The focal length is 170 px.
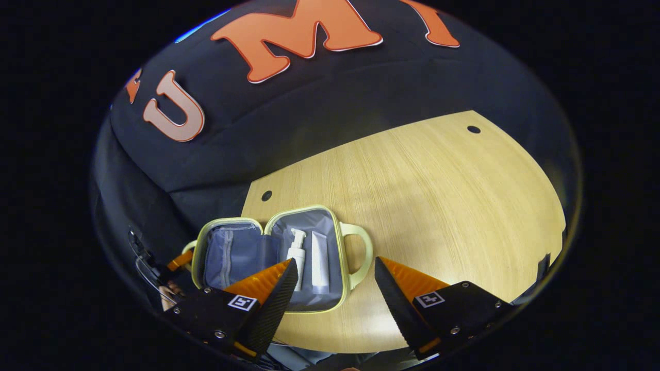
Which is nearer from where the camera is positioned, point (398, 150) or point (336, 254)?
point (336, 254)

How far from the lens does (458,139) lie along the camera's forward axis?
0.413 meters

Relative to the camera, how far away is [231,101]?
32.4 centimetres

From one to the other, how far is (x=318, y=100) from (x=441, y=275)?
56.5 centimetres

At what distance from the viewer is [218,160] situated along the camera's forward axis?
49.8 centimetres

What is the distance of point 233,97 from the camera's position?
1.034 feet

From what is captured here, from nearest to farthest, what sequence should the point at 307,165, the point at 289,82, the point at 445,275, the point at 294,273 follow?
the point at 294,273, the point at 445,275, the point at 289,82, the point at 307,165

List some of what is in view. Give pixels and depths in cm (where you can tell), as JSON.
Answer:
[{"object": "white tube", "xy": [319, 259], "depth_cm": 34.1}, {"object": "pale yellow suitcase", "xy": [343, 297], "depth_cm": 23.8}, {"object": "white pump bottle", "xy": [296, 257]}, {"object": "wooden table", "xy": [438, 206], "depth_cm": 33.6}]

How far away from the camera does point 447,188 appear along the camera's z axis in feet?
1.145

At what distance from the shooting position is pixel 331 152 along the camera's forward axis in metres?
0.609

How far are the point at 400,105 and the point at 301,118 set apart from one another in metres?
0.317

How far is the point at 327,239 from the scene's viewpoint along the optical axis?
38.3 centimetres

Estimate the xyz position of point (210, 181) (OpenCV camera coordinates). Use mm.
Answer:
(-504, -43, 557)

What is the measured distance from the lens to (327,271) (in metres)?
0.331

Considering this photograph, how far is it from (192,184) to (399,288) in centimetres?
78.1

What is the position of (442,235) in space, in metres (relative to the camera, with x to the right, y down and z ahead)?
(0.246, 0.113, 0.294)

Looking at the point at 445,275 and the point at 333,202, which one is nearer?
the point at 445,275

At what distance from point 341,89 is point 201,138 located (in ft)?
1.536
